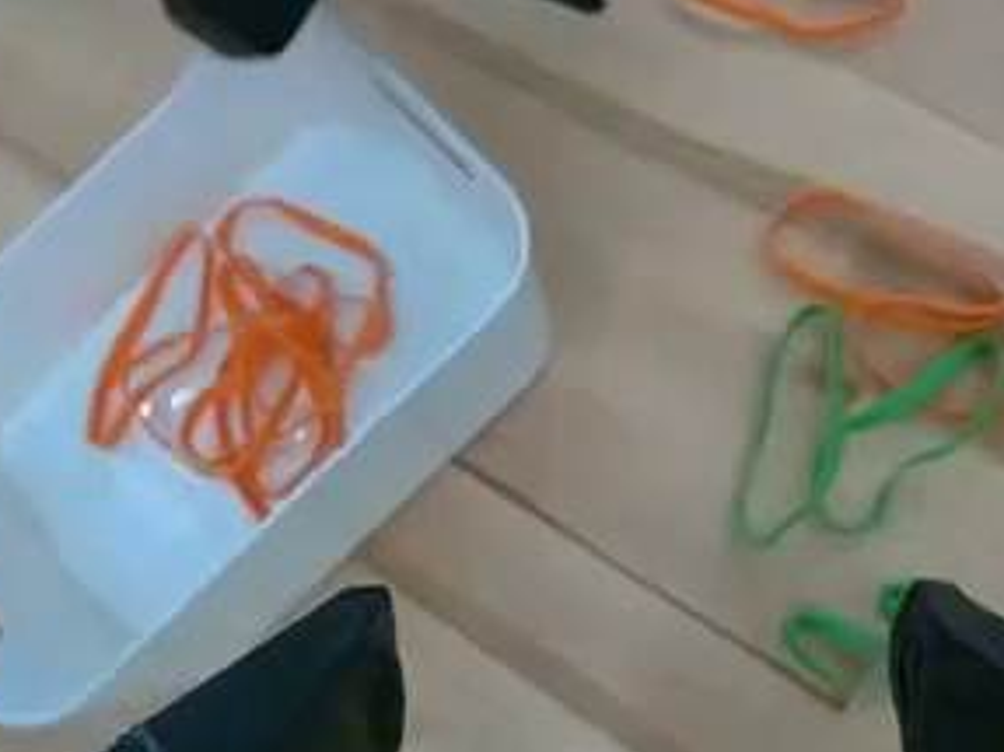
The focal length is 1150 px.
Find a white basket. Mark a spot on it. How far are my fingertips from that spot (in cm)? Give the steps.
Where the fingertips would meet: at (671, 650), depth ≈ 10.9 cm
White basket: at (131, 578), depth ≈ 37.8 cm
Forward = object depth − fingertip depth = 37.8 − 10.9 = 26.9 cm
Right of the fingertips ≈ -15.3 cm
Down from the fingertips ≈ 2.2 cm
Total distance = √(forward² + right² + down²) = √(26.9² + (-15.3)² + 2.2²) = 31.0 cm
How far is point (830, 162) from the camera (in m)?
0.364
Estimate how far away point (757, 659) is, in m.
0.339
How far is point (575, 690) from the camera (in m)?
0.348
